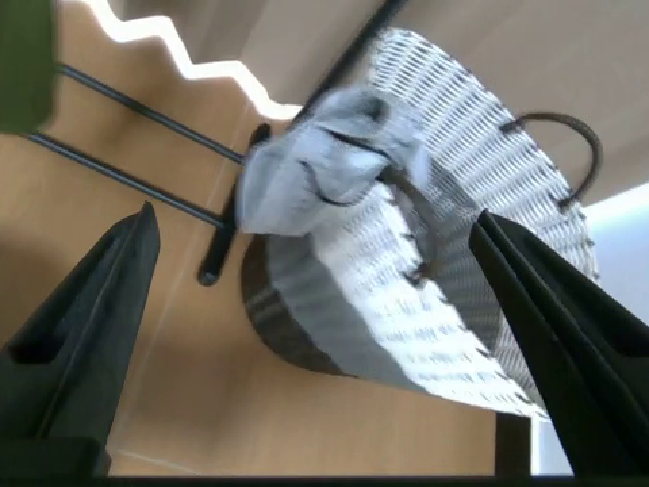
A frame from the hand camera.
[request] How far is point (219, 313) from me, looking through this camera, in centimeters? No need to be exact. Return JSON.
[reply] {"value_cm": 78}
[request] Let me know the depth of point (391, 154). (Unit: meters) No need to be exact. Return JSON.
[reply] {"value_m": 0.43}
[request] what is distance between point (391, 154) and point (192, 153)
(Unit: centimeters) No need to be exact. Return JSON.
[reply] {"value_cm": 52}
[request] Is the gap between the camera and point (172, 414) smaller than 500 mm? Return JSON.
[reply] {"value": false}
